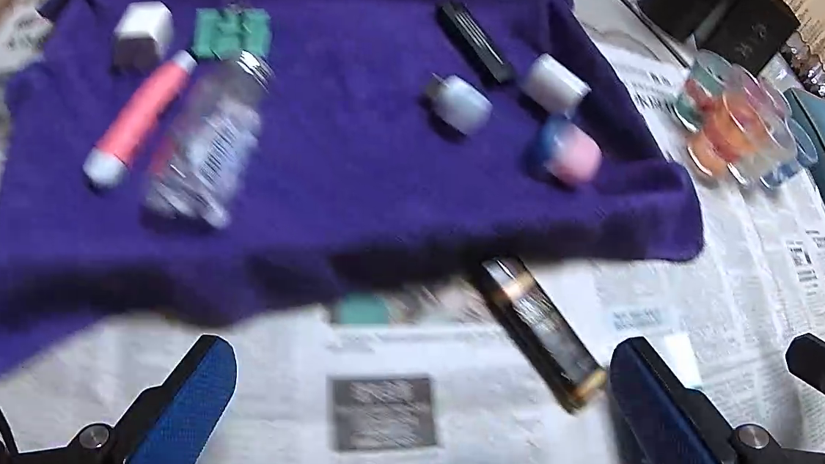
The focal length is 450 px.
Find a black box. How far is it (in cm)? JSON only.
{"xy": [539, 332], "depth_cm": 18.4}
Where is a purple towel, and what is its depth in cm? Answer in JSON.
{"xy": [313, 231], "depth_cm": 15.3}
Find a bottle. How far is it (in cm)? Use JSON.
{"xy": [207, 141], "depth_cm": 15.8}
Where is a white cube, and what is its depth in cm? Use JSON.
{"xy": [142, 32], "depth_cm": 19.1}
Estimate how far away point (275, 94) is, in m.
0.22
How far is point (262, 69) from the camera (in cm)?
19.6
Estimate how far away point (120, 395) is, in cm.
13.4
